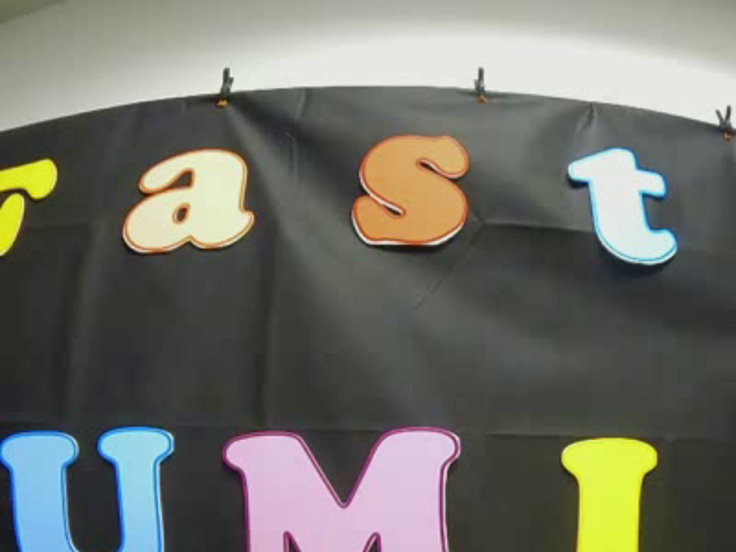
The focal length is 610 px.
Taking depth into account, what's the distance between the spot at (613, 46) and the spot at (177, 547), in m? 1.673 m
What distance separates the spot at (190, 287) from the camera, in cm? 99.0 cm
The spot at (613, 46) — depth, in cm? 145.2 cm
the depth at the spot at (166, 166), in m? 1.110 m
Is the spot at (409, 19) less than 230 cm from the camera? yep
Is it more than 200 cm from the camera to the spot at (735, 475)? nope
